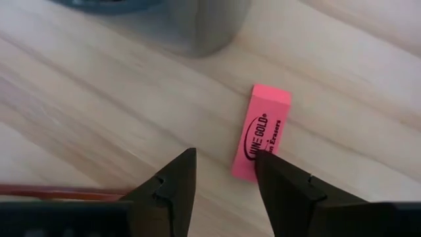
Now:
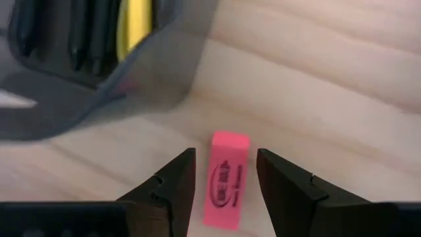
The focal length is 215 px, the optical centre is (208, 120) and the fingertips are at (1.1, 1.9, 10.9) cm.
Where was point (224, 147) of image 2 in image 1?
[264, 100]
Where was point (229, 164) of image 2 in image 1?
[267, 118]
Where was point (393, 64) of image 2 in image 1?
out of view
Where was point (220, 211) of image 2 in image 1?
[251, 166]
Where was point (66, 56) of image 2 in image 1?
out of view
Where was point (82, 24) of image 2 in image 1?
out of view
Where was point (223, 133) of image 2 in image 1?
[264, 87]
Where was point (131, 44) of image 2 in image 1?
out of view
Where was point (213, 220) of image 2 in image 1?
[242, 173]
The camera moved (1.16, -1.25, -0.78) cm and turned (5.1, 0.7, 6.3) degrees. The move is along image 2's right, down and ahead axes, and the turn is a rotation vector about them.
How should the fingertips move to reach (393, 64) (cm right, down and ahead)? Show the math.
Match in image 1: out of view, so can't triangulate
Depth ≈ 11.3 cm
Right of the camera ≈ 9.9 cm
Down from the camera ≈ -2.9 cm
Offset = (right, down, depth) − fingertips = (9.9, -2.9, 11.3) − (1.1, 1.9, 10.9) = (8.8, -4.8, 0.4) cm
Between the fingers? no
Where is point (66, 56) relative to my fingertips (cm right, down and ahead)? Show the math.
Match in image 1: out of view, so can't triangulate
Depth ≈ 13.3 cm
Right of the camera = (x − centre x) × depth ÷ focal length = (66 − 208) × 13.3 ÷ 215 = -8.8 cm
Down from the camera = (y − centre y) × depth ÷ focal length = (56 − 120) × 13.3 ÷ 215 = -4.0 cm
Offset = (right, down, depth) − fingertips = (-8.8, -4.0, 13.3) − (1.1, 1.9, 10.9) = (-9.9, -5.9, 2.4) cm
Between the fingers? no
